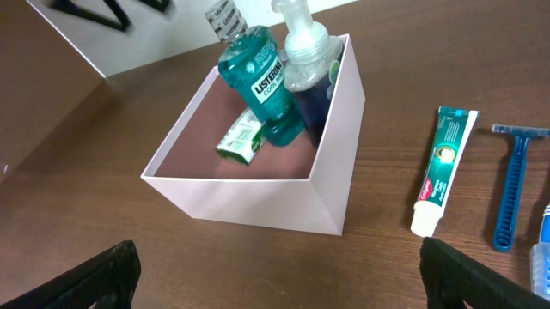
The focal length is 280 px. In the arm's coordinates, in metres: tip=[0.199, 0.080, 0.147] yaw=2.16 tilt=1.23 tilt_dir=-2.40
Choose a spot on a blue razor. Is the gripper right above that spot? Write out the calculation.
Blue razor: at (524, 133)
Where the gripper would land: below the image
Gap right in the image ≈ 0.169 m
Gap up in the image ≈ 0.134 m
Image right, in the arm's axes = (cos(yaw), sin(yaw)) = (cos(2.16), sin(2.16)) = (-0.556, 0.831)
Image up, in the arm's axes = (-sin(yaw), cos(yaw)) = (-0.831, -0.556)
Move = gap right · image right + gap up · image up = 0.169 · (-0.556, 0.831) + 0.134 · (-0.831, -0.556) = (-0.205, 0.066) m
Goal = tip + move = (0.199, 0.080) + (-0.205, 0.066) = (-0.006, 0.146) m
Distance to move = √((-0.205)² + 0.066²) = 0.215 m
Lined up (within 0.02 m)? 0.215 ≥ 0.02, so no
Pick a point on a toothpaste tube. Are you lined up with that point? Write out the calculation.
Toothpaste tube: at (457, 119)
Where the gripper would land: below the image
Gap right in the image ≈ 0.134 m
Gap up in the image ≈ 0.173 m
Image right, in the arm's axes = (cos(yaw), sin(yaw)) = (cos(2.16), sin(2.16)) = (-0.556, 0.831)
Image up, in the arm's axes = (-sin(yaw), cos(yaw)) = (-0.831, -0.556)
Move = gap right · image right + gap up · image up = 0.134 · (-0.556, 0.831) + 0.173 · (-0.831, -0.556) = (-0.218, 0.015) m
Goal = tip + move = (0.199, 0.080) + (-0.218, 0.015) = (-0.019, 0.095) m
Distance to move = √((-0.218)² + 0.015²) = 0.219 m
Lined up (within 0.02 m)? 0.219 ≥ 0.02, so no
